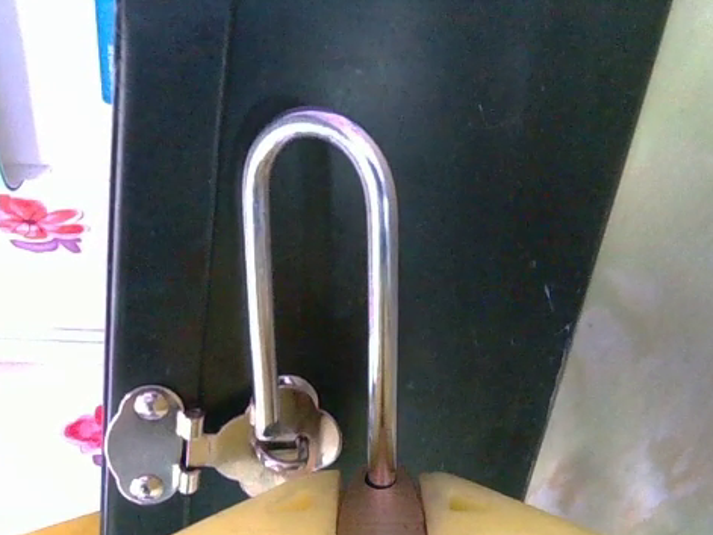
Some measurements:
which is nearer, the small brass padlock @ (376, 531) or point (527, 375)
small brass padlock @ (376, 531)
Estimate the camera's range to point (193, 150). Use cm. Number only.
9.4
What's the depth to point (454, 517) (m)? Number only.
0.075
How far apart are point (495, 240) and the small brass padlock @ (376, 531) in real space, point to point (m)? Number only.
0.055
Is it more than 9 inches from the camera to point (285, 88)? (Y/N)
N
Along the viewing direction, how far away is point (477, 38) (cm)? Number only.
9.4
